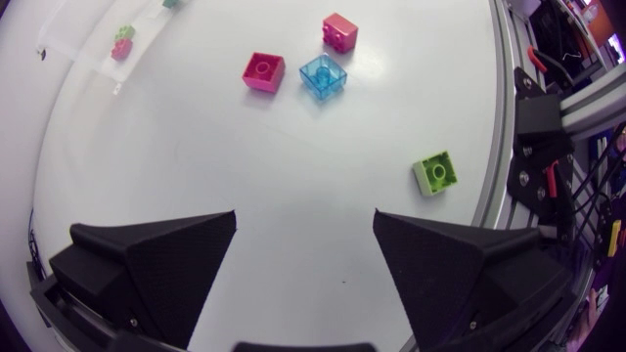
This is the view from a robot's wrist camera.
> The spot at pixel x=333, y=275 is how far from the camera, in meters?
The depth is 0.180 meters.
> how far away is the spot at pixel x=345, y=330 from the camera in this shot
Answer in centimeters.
Maybe 16.7 centimeters.
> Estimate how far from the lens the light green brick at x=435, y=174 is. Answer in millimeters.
The depth is 175 millimeters.
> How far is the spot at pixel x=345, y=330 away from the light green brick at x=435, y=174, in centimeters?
17.4 centimeters
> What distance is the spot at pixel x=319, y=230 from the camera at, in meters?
The camera is 0.188 meters from the spot at pixel x=319, y=230.
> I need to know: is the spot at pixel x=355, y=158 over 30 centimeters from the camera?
No.
